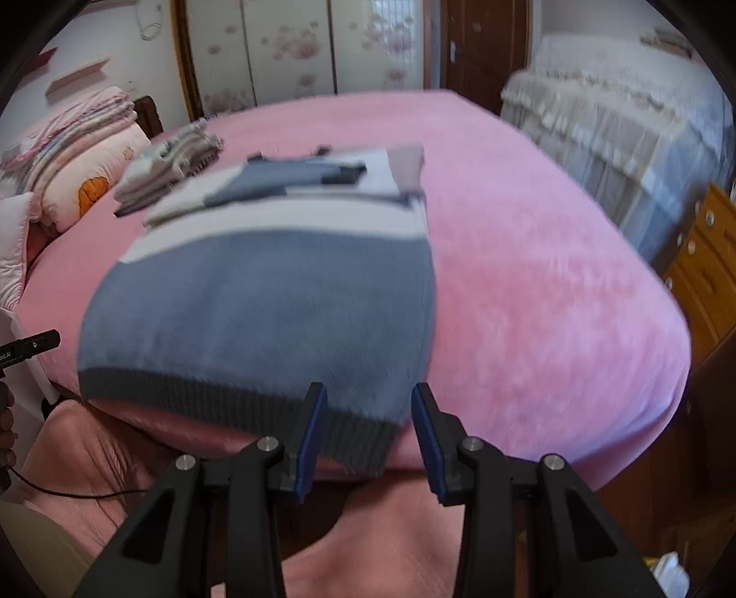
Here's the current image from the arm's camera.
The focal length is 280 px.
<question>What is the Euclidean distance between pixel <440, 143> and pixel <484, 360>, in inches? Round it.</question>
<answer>19 in</answer>
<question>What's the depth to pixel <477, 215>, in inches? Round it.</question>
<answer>12 in</answer>
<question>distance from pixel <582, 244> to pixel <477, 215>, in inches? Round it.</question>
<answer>6 in</answer>
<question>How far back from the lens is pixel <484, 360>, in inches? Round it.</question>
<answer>8 in</answer>
